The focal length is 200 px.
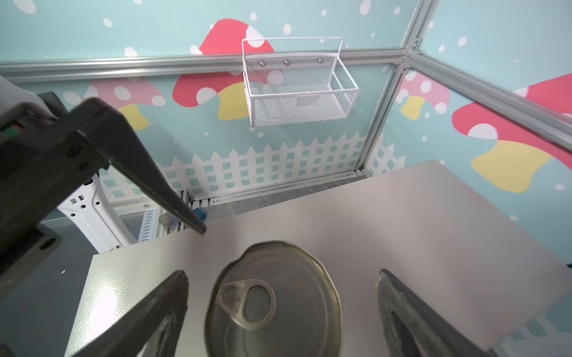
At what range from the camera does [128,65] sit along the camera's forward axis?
0.433 m

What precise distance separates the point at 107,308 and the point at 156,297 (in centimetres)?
19.0

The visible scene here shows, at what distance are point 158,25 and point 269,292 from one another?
1.742 ft

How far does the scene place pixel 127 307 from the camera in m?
0.197

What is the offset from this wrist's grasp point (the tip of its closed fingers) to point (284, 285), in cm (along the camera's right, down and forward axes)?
(0.3, 1.3, 2.4)

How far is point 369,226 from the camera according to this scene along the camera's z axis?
0.268 metres

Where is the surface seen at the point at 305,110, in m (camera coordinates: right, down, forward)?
(0.055, -0.130, 0.460)

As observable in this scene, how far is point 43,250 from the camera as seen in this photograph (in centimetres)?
12.4

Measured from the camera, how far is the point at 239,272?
12.2cm

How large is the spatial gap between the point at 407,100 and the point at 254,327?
73.7cm

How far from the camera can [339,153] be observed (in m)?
0.833

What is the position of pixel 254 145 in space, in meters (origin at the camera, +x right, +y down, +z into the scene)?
(-0.093, -0.081, 0.690)

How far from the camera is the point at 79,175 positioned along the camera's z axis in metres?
0.124

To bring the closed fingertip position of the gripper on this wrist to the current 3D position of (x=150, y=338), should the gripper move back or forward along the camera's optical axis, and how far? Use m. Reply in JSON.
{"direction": "back", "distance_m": 0.025}

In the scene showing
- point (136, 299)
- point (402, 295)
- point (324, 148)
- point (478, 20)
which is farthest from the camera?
point (324, 148)

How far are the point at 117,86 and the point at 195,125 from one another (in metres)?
0.188

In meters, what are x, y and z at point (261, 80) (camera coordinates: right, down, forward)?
(-0.053, -0.223, 0.529)

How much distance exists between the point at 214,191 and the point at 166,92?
0.377m

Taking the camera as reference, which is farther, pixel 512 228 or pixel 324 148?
pixel 324 148

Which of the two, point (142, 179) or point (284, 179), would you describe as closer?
point (142, 179)

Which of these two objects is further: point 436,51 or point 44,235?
point 436,51

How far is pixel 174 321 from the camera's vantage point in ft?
0.275

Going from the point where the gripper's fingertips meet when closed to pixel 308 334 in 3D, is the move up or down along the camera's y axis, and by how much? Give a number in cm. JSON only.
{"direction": "down", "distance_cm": 3.0}

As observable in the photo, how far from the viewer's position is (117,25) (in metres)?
0.404

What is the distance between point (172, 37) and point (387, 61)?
1.873 feet

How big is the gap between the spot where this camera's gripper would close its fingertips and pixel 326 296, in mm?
40

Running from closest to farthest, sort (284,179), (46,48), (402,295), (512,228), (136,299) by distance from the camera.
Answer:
(402,295) < (136,299) < (512,228) < (46,48) < (284,179)
